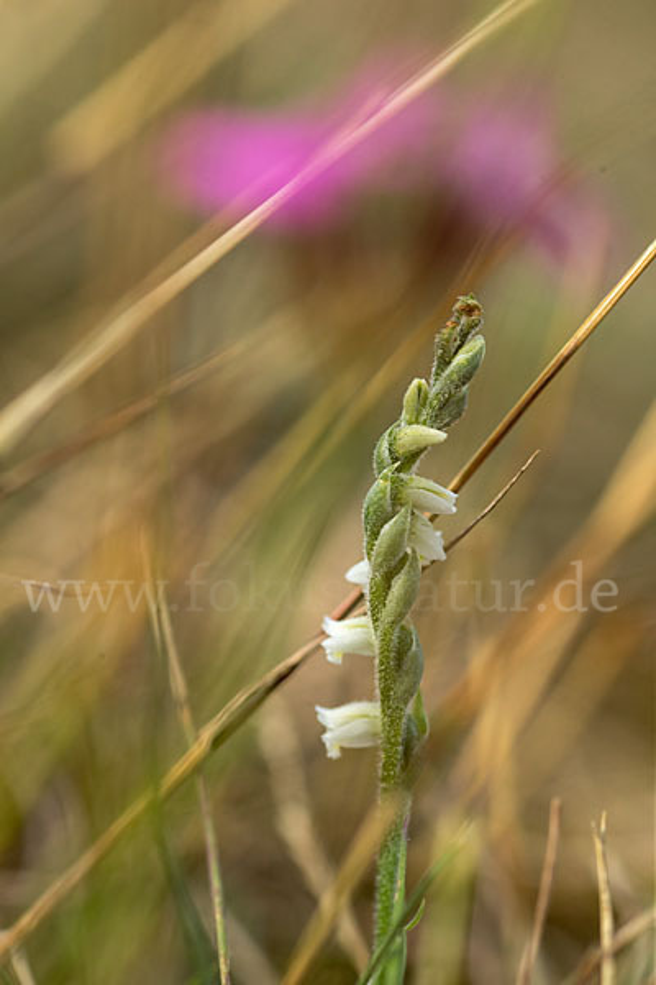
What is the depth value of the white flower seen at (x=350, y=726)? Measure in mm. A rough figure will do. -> Approximately 173 mm
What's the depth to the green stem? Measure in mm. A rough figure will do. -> Approximately 168 mm
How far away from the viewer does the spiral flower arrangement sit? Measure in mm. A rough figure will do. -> Approximately 165 mm
